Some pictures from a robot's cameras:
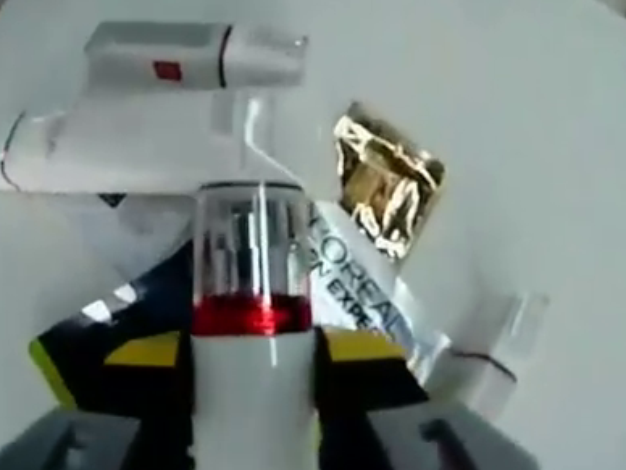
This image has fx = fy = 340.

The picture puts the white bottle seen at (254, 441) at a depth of 8.3 cm.
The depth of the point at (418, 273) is 15.2 cm.
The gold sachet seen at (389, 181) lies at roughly 15.9 cm from the camera.
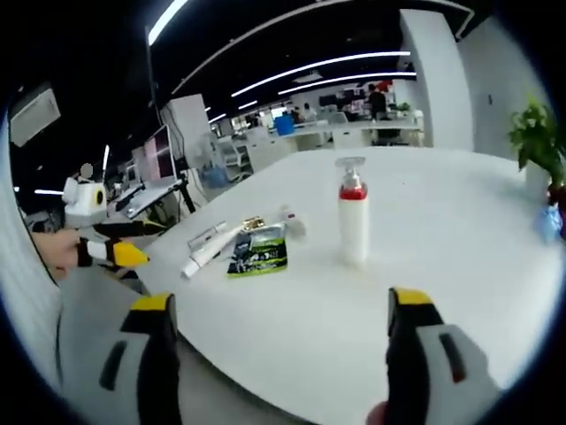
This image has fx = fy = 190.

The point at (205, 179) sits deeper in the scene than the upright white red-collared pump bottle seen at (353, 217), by 347.8 cm.
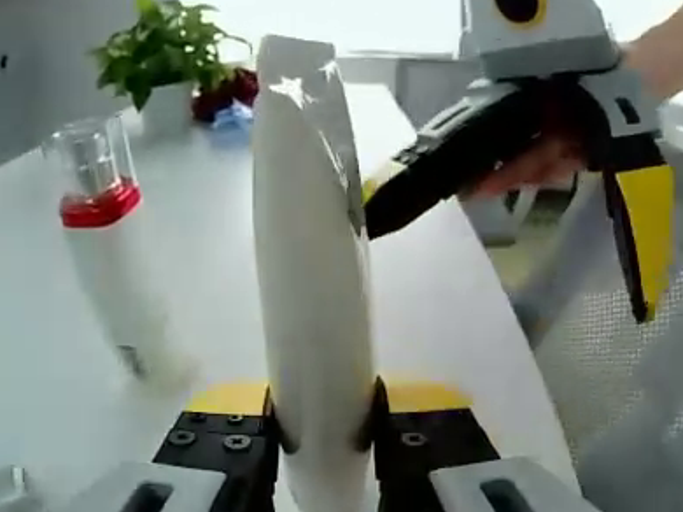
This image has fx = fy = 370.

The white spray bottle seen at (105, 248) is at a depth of 14.6 cm.
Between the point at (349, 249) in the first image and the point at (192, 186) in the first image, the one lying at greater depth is the point at (349, 249) in the first image.
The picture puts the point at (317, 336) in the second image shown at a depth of 18.8 cm.
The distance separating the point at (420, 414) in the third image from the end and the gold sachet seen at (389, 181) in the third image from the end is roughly 11.3 cm.
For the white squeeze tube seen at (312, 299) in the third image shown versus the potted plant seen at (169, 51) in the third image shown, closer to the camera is the white squeeze tube.
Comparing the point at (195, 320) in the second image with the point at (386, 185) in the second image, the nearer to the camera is the point at (195, 320) in the second image.
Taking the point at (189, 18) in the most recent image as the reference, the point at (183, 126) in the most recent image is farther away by 13.5 cm.
